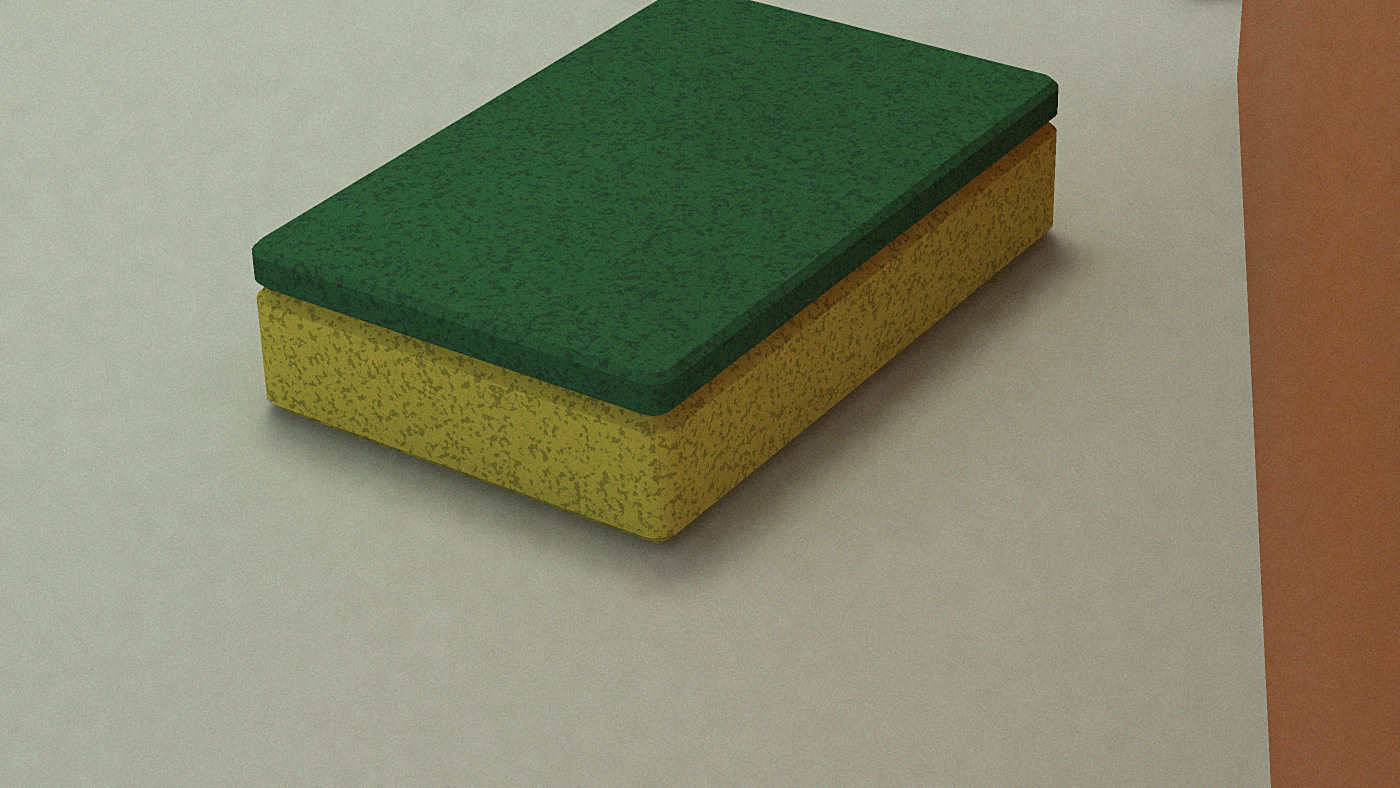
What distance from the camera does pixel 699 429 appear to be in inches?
15.58

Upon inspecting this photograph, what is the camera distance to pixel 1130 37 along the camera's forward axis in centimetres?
52.9

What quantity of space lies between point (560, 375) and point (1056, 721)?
0.076 metres

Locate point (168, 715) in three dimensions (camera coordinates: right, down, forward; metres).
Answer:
(-0.062, 0.037, 0.371)

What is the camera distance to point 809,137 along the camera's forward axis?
0.442 metres

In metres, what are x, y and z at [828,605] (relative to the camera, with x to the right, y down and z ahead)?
(0.016, 0.026, 0.388)

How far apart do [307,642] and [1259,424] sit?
0.124m

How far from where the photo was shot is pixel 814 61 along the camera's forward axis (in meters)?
0.463

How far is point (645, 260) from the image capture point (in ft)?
1.350

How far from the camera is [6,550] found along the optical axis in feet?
1.318

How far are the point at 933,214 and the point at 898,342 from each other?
0.71 inches

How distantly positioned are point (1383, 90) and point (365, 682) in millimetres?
161

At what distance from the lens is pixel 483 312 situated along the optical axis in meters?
0.400

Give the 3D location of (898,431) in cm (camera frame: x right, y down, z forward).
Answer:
(2.6, 0.5, 42.2)

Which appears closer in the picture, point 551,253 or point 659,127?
point 551,253

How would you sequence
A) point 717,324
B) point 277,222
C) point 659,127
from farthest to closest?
point 277,222 → point 659,127 → point 717,324

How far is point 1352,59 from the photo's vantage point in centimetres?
29.1

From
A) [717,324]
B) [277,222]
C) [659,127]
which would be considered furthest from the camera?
[277,222]

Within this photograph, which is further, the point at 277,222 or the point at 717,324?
the point at 277,222

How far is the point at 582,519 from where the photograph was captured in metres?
0.405

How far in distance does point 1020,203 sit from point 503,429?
3.66 inches

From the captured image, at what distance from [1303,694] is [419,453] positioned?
0.463 feet
